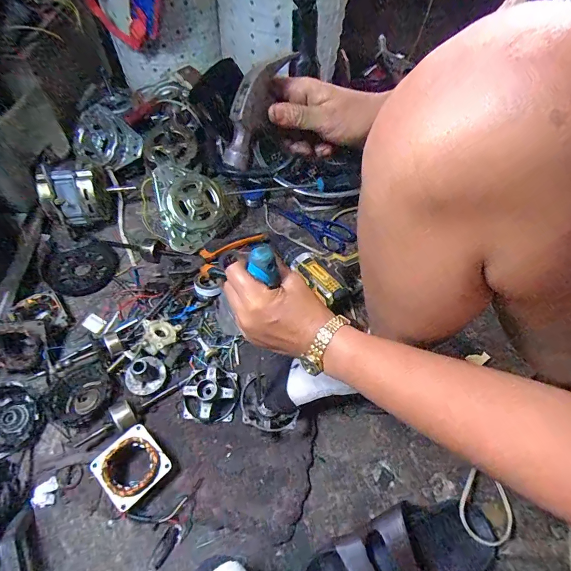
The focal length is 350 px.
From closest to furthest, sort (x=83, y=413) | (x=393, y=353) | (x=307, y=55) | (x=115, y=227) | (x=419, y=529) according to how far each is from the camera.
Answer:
(x=393, y=353) → (x=419, y=529) → (x=83, y=413) → (x=307, y=55) → (x=115, y=227)

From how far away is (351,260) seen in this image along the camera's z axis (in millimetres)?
640

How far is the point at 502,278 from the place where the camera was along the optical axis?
7.80 inches

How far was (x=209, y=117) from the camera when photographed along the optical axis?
2.577 ft

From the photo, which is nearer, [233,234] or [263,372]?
[263,372]

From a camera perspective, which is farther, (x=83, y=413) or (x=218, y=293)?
(x=218, y=293)

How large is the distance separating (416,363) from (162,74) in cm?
82.5

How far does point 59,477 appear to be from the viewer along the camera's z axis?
45.9 cm

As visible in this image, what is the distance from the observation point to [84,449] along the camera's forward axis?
0.484 m

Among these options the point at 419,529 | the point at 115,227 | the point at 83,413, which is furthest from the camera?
the point at 115,227

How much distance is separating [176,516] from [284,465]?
15.1 cm

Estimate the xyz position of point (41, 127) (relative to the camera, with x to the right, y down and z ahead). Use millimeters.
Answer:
(-457, -295, 659)

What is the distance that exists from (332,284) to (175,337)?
0.888 ft

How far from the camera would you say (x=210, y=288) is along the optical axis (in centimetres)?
62.6

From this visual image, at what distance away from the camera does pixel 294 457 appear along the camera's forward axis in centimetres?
50.4

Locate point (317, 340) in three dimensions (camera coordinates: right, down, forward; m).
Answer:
(0.030, 0.052, 0.330)

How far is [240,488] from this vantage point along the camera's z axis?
0.477 metres

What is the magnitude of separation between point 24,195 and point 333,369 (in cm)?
62.7

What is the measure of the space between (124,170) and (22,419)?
502mm

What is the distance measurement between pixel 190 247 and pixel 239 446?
1.195ft

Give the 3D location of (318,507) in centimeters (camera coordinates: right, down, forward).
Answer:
(4.4, 29.9, 47.4)

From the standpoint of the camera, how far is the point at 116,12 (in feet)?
2.327
